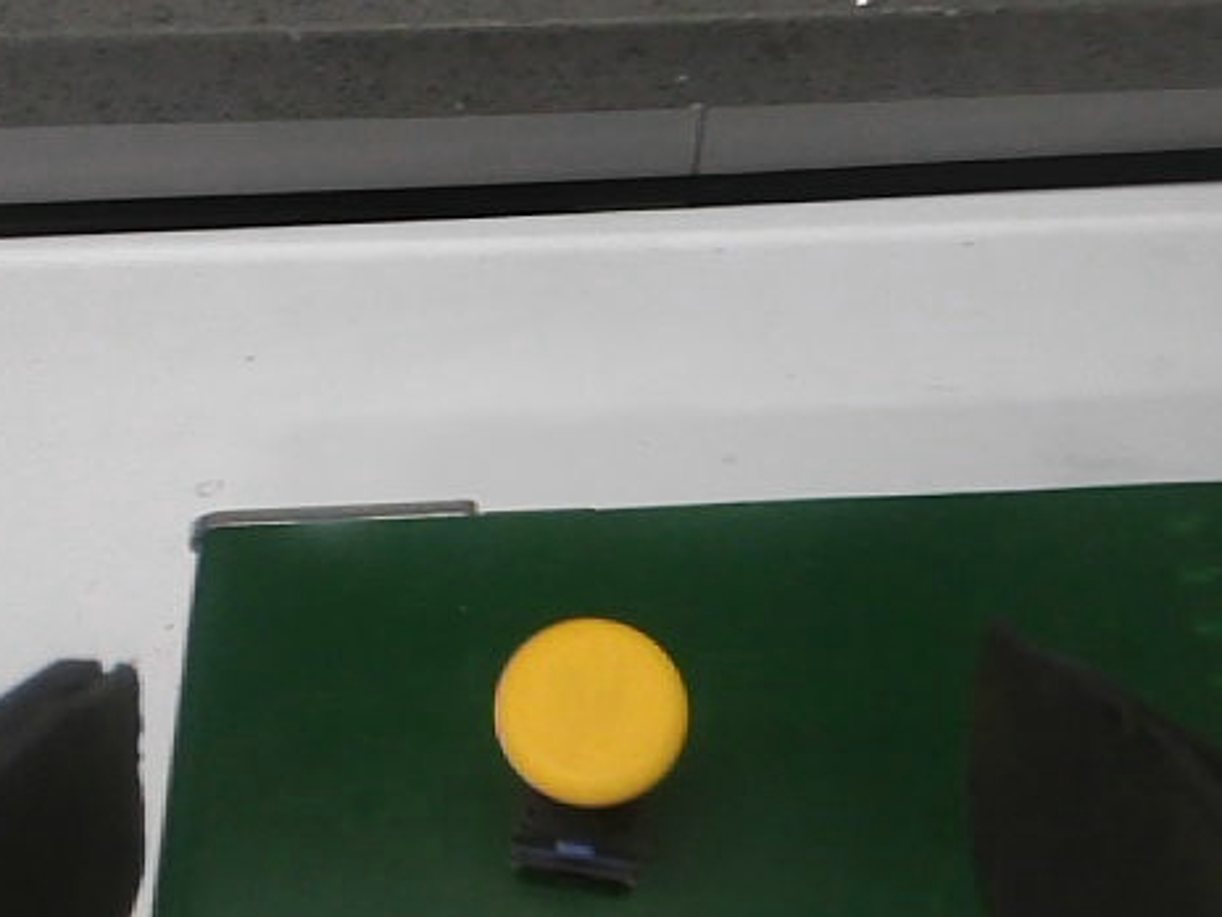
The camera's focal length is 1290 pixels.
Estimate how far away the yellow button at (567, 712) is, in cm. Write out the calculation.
True size ≈ 3.9 cm
Opposite edges: (496, 712), (686, 712)
Size in the image = 686 - 496 = 190 px
Depth = focal length * true size / size in the image = 1290 * 3.9 / 190 = 26.5 cm
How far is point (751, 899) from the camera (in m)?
0.308
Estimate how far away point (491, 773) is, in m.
0.324
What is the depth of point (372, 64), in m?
0.438
